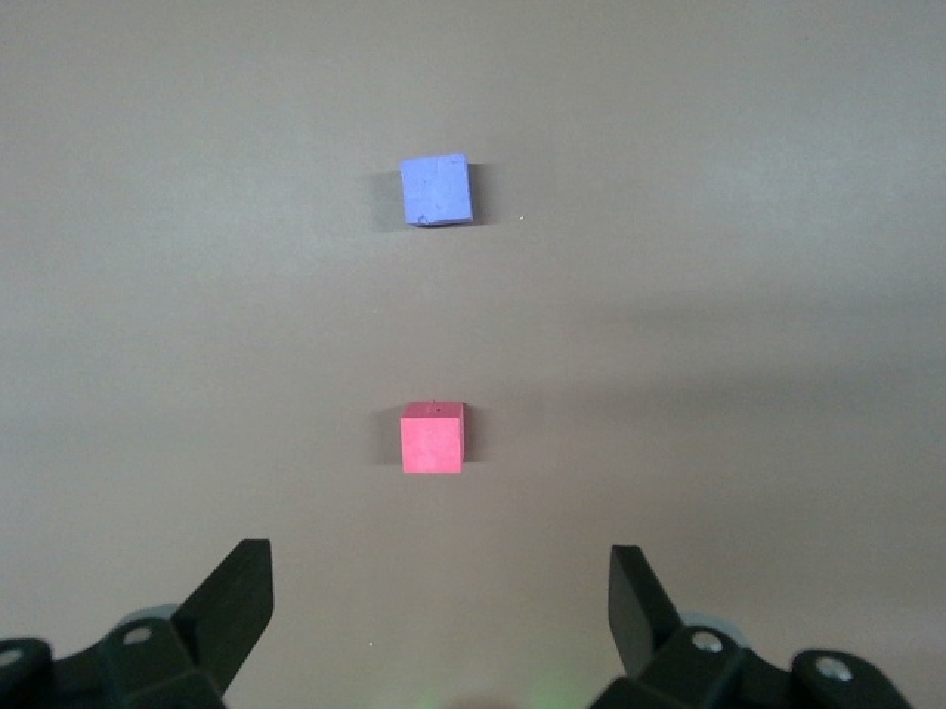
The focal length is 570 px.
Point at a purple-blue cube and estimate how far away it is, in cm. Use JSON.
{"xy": [435, 180], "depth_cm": 53.1}
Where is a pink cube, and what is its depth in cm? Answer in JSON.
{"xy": [432, 424], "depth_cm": 57.8}
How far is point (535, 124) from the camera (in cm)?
57.5
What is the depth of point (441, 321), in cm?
61.7
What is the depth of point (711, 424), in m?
0.63
